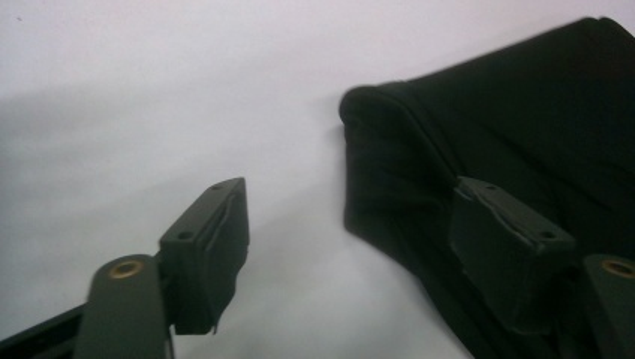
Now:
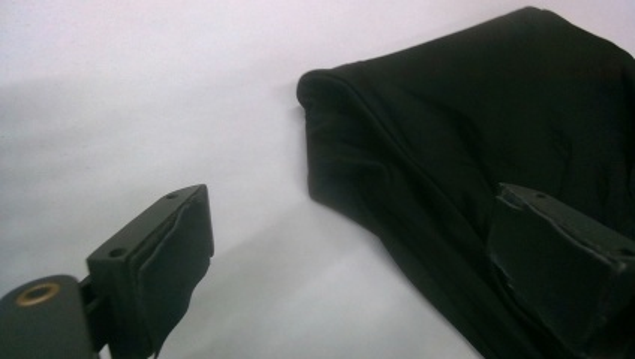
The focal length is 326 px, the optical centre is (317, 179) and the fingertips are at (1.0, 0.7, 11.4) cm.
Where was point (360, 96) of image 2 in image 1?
[411, 113]
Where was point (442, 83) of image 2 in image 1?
[494, 104]
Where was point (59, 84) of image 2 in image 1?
[84, 92]
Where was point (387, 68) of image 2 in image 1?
[435, 86]
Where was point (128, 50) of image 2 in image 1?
[156, 55]
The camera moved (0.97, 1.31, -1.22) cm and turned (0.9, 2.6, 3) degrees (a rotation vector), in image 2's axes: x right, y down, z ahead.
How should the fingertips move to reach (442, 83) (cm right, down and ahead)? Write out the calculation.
In image 1: (494, 104)
Lens distortion: small
Without the rotation = (494, 104) rotated by (-0.9, -2.6, -3) degrees = (471, 102)
Disparity in x = 471 - 442 = 29 px
Pixels from centre = 471 - 317 = 154 px
Depth = (focal length * move right - pixels from centre * move ahead) / disparity = (326 * 0.97 - 154 * (-1.22)) / 29 = (316.22 - (-187.88)) / 29 = 504.1 / 29 = 17.4 cm
Right of the camera = (x - centre x) * depth / focal length = (442 - 317) * 17.4 / 326 = 6.7 cm
Down from the camera = (y - centre y) * depth / focal length = (83 - 179) * 17.4 / 326 = -5.1 cm
Offset = (right, down, depth) - fingertips = (6.7, -5.1, 17.4) - (1.0, 0.7, 11.4) = (5.7, -5.8, 6.0) cm
Would closing now pinch that exact spot? no
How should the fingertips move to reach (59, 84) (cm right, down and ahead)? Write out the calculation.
In image 1: (84, 92)
Lens distortion: small
Without the rotation = (84, 92) rotated by (-0.9, -2.6, -3) degrees = (58, 108)
Disparity in y = 108 - 84 = 24 px
Pixels from centre = 108 - 179 = -71 px
Depth = (focal length * move down - pixels from centre * move ahead) / disparity = (326 * 1.31 - (-71) * (-1.22)) / 24 = (427.06 - 86.62) / 24 = 340.44 / 24 = 14.2 cm
Right of the camera: about -11.4 cm
Down from the camera: about -4.2 cm
Offset = (right, down, depth) - fingertips = (-11.4, -4.2, 14.2) - (1.0, 0.7, 11.4) = (-12.4, -4.9, 2.8) cm
Would closing now pinch that exact spot? no
